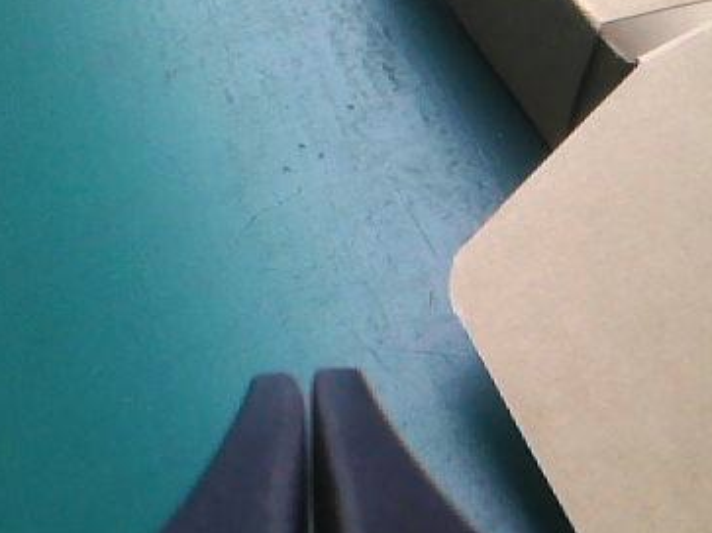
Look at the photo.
I want to know how far point 367,463 is from the camera.
A. 0.094 metres
B. 0.195 metres
C. 0.405 metres
A.
How far away from the viewer does point 263,165 sit?
A. 0.628 metres
B. 0.443 metres
B.
What is the depth value of point 552,500?
A. 0.383 metres
B. 0.154 metres
C. 0.243 metres
D. 0.097 metres
A.
So how far away from us is point 167,385 in this picture?
A. 0.409 metres
B. 0.634 metres
A.
So how far away from us is point 442,73 in this picture?
A. 0.452 metres
B. 0.278 metres
A.
How distant is point 167,385 from point 442,73?
A. 0.113 metres
B. 0.189 metres
B.
I'd like the distance from the camera to point 367,308.
A. 0.415 metres
B. 0.792 metres
C. 0.217 metres
A.
